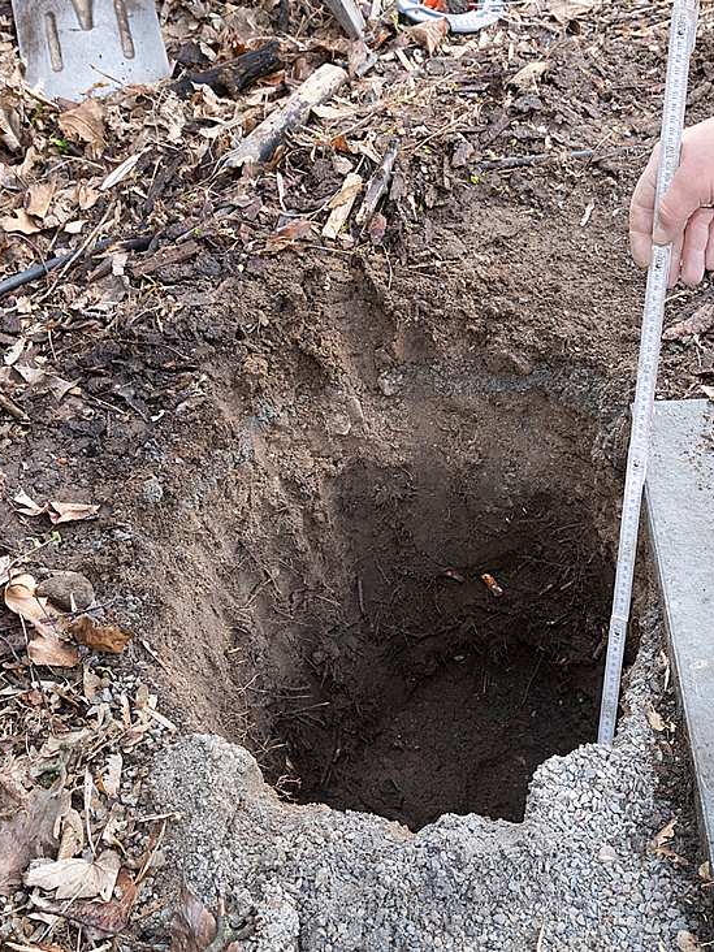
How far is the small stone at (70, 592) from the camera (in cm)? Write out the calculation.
Edge pixels: (37, 592), (95, 592)
Real span ≈ 12.2 cm
Span in pixels = 95 − 37 = 58 px
Focal length ≈ 1100 px
Distance from the camera = focal length × real span / span in pixels = 1100 × 12.2 / 58 = 231.4 cm
